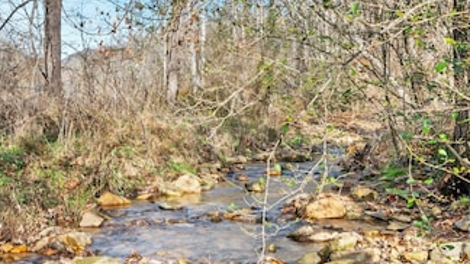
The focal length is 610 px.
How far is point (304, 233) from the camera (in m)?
7.162
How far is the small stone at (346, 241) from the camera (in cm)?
644.9
